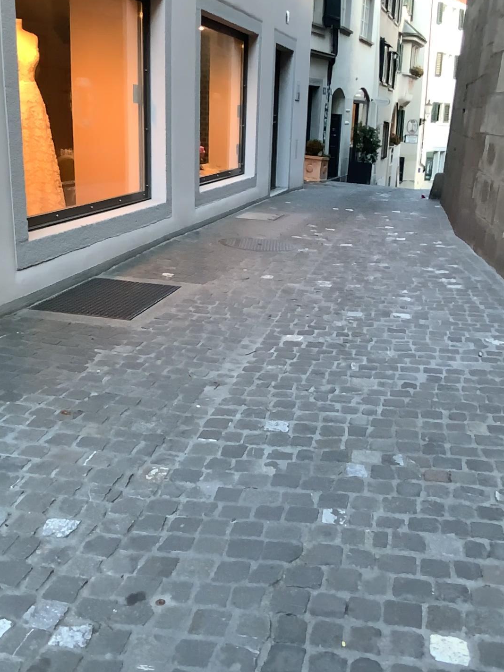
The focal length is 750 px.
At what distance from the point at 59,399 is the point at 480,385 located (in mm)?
1866

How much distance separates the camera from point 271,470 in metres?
2.66

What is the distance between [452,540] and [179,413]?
1.32 m

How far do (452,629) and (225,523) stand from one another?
778 millimetres

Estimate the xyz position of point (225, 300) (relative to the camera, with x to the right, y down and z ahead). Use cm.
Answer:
(-17, -23, 493)

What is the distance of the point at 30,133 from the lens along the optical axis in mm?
4397

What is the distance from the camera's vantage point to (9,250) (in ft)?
13.8

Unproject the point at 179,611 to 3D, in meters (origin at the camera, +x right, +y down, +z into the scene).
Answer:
(-0.18, 0.70, 1.92)

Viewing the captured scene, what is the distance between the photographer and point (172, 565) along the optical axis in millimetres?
2115

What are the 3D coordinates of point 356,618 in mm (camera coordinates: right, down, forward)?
(261, 705, 1863)

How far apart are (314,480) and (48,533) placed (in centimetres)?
88

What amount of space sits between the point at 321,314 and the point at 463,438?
6.12ft

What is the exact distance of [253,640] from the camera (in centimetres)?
180

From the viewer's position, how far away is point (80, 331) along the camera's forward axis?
4138 mm

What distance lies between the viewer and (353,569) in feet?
6.77

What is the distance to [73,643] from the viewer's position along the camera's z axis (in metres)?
1.81

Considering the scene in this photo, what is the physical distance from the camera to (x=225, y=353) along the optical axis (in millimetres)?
3874
